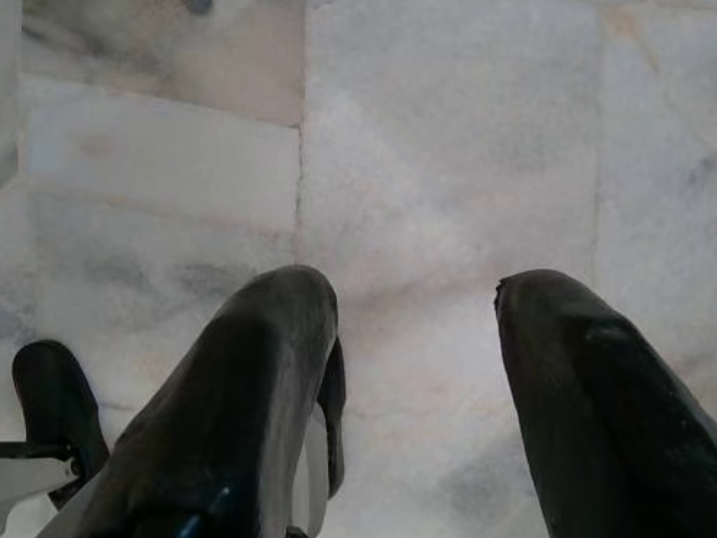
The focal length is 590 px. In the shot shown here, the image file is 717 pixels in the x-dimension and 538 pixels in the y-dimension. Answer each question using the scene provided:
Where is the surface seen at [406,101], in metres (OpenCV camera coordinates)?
(0.052, -0.180, 0.624)

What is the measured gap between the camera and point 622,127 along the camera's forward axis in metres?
0.614

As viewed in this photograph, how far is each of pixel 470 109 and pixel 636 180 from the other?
19.5cm

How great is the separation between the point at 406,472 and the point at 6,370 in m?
0.454

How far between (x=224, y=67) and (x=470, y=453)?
1.624 feet

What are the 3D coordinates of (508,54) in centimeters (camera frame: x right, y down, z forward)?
(16.1, -23.1, 61.7)

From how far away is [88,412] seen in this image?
635 mm

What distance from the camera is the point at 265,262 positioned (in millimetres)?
635

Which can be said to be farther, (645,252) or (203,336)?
(645,252)

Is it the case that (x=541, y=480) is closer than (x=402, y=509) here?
Yes

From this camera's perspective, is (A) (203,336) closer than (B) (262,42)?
Yes

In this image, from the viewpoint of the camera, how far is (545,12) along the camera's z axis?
61.4 cm

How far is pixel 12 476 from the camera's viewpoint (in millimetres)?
480

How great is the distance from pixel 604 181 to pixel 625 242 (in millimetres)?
69

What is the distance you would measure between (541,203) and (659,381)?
589 mm

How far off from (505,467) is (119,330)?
445 mm

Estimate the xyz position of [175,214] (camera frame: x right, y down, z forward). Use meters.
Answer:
(-0.198, -0.059, 0.638)

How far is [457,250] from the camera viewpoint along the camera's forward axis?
626 mm

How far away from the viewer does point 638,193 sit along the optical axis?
616 millimetres

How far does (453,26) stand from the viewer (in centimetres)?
61.8

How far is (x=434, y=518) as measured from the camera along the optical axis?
25.08 inches
